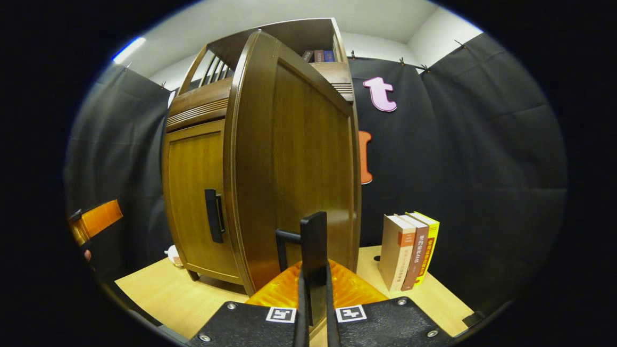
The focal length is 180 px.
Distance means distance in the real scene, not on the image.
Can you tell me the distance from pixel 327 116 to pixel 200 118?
38.1 centimetres

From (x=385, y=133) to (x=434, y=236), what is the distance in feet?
2.258

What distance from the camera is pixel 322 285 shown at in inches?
4.35

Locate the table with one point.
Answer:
[183,301]

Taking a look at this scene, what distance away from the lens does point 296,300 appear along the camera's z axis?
0.074 metres

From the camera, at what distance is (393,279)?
1.272 ft

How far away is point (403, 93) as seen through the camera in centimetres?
86.9

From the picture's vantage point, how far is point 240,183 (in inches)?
5.09

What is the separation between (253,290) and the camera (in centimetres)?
11.9

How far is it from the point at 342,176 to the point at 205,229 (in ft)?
1.336

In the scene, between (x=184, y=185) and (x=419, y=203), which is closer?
(x=184, y=185)

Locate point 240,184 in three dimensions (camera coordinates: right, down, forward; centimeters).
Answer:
(-5.5, 1.0, 12.9)

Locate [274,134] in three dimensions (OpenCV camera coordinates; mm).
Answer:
(-34, -44, 164)

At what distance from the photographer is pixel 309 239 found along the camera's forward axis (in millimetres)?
112

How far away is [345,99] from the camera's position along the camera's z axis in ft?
1.179

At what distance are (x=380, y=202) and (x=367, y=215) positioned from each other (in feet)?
0.349

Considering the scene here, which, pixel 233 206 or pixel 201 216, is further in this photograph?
pixel 201 216
